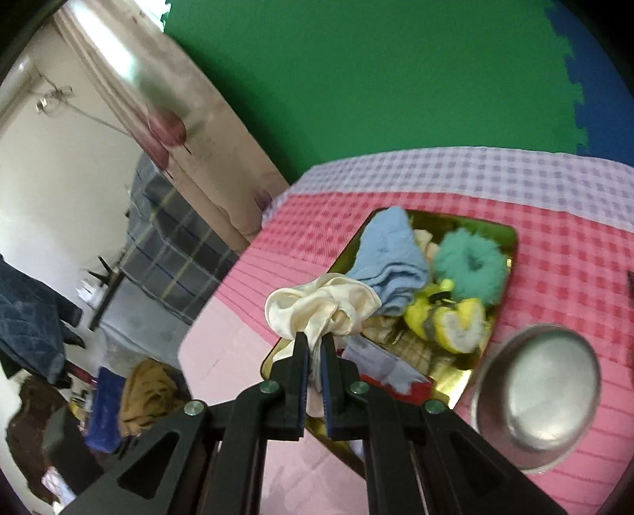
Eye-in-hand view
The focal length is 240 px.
Q: Where along the depth axis is the point at (465, 116), counting from the camera?
A. 162 mm B. 58 mm C. 97 mm D. 272 mm
A: D.
Q: What is the distance between the point at (480, 100) and the point at (503, 257), measured point to point?
A. 188 mm B. 278 mm
A: B.
Q: is the point at (268, 75) nearer to camera compared to the point at (316, 389)
A. Yes B. No
A: B.
Q: Along the viewing direction, how far away is the point at (287, 430)?
A. 26 mm B. 40 mm C. 16 mm D. 63 mm
A: D.
Q: Which of the point at (503, 257) and the point at (133, 314) is at the front, depth-wise?
A. the point at (133, 314) B. the point at (503, 257)
A: B.
Q: How far do you reckon the point at (316, 389) is from the point at (287, 430)?
A. 95 mm B. 29 mm C. 53 mm
A: C.
Q: Taking depth into account, what's the distance between the point at (268, 75) and the point at (465, 116)?
A. 300 mm B. 425 mm
A: B.
